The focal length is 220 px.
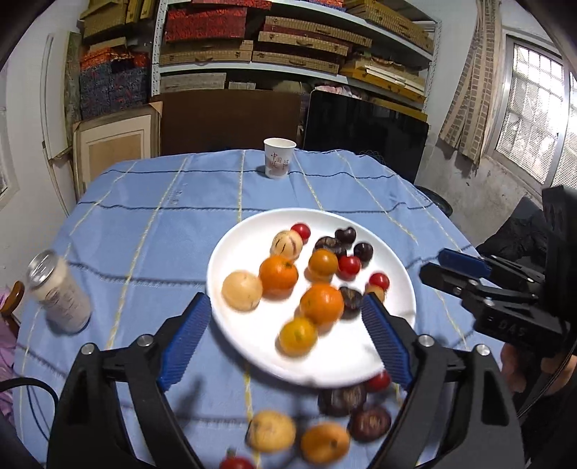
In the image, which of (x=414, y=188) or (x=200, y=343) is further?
(x=414, y=188)

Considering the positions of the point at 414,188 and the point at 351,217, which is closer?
the point at 351,217

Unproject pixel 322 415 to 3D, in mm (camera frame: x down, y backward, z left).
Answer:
(170, -160, -36)

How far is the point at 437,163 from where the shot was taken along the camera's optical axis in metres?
1.39

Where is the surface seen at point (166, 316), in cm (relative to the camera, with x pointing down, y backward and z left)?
(9.0, -21.8, 13.6)

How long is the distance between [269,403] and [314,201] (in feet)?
1.24

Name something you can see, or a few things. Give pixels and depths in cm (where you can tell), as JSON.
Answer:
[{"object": "white plate", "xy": [230, 252], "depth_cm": 27.1}, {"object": "tomato", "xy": [236, 463]}, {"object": "counter", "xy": [143, 224], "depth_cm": 32.4}]

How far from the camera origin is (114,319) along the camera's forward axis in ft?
0.64

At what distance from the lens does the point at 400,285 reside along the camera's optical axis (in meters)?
0.27

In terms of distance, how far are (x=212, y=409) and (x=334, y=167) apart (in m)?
0.61

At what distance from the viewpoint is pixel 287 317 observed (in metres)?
0.24

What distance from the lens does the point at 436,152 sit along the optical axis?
1.37 meters

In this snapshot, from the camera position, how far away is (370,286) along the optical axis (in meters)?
0.27

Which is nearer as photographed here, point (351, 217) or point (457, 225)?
point (351, 217)

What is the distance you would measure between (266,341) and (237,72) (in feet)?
4.61

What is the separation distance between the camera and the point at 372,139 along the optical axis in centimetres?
131.0

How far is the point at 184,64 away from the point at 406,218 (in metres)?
1.32

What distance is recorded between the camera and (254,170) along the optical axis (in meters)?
0.53
